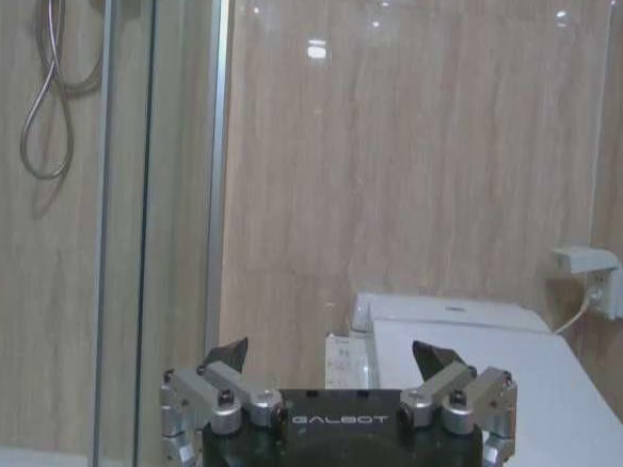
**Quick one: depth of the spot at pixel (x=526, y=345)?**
62.3 cm

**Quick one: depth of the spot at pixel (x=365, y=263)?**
98.0 cm

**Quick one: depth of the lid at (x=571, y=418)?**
50.5 cm

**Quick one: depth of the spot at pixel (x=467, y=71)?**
94.8 cm

